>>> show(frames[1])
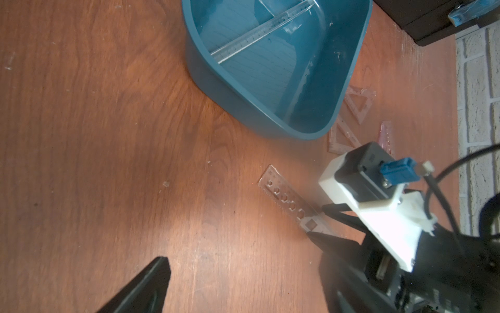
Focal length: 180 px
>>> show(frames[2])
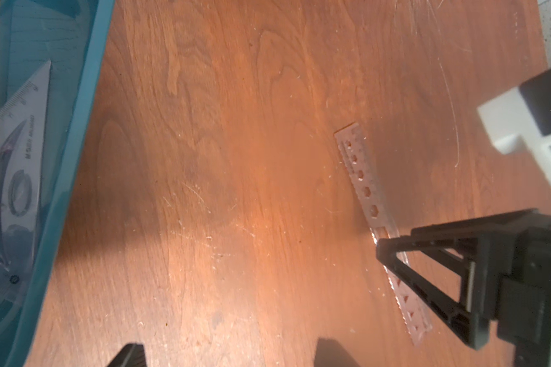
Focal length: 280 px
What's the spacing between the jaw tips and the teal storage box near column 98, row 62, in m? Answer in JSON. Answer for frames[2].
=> {"estimate_m": 0.119}
